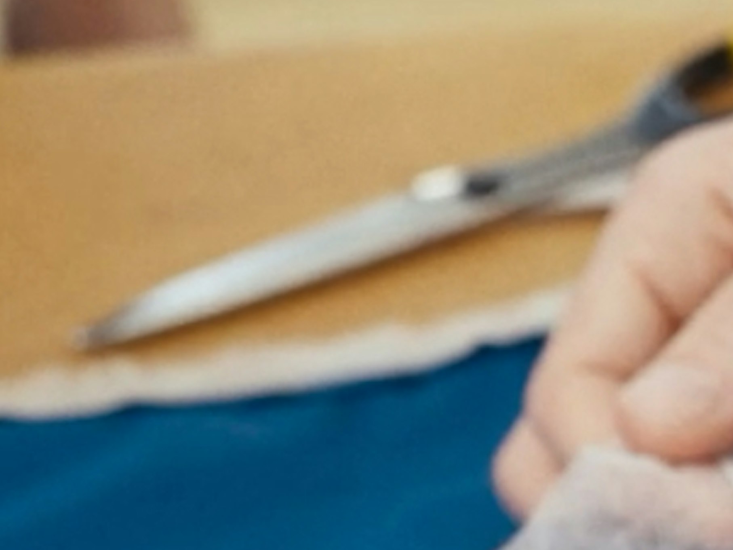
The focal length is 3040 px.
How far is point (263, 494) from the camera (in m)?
0.677
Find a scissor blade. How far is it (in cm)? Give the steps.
Pixel: (289, 264)
Endpoints: (75, 338), (489, 197)
Apparent span = sqrt((489 - 75)^2 + (338 - 197)^2) = 437 px
Real span: about 10.8 cm
Distance from the camera = focal length * real span / apparent span = 3040 * 10.8 / 437 = 75.1 cm
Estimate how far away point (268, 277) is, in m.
0.747
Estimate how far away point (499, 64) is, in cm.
82.1
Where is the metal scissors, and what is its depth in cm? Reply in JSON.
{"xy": [481, 185], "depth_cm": 76.6}
